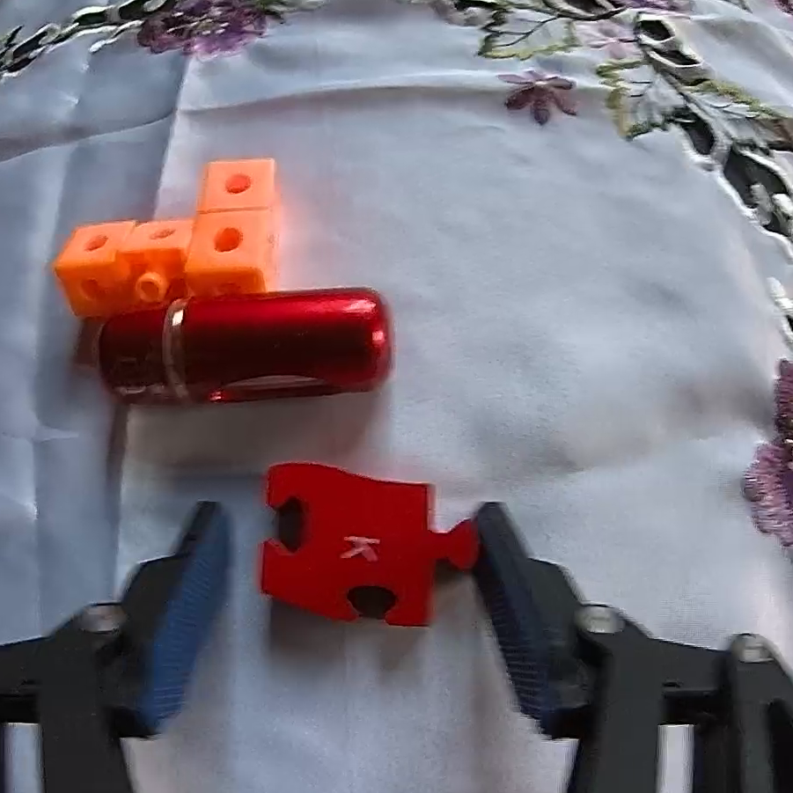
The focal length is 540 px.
Moving the cloth located at column 637, row 198 away from the photo's centre by pulling: which side is the puller on, right or left?
Options: left | right
Answer: right
If y increases upward from the bottom of the image, is the y of the red metal cylinder located at column 280, row 345 minus the y of the red jigsaw-shaped block located at column 368, row 532 positive or negative?
Options: negative | positive
Answer: positive
